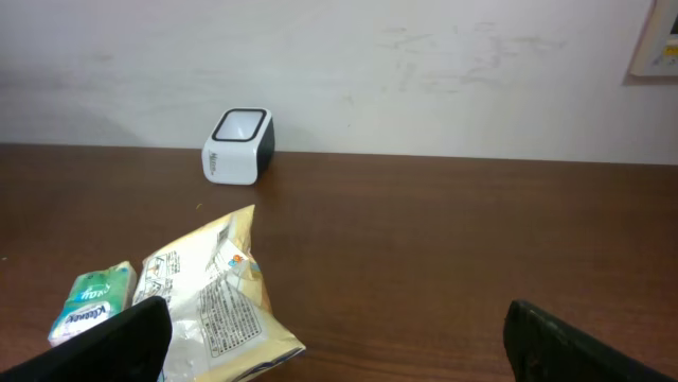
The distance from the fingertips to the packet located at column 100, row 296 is 305 mm.
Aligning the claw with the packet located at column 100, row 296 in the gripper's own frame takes 213 mm to the left and 143 mm down.
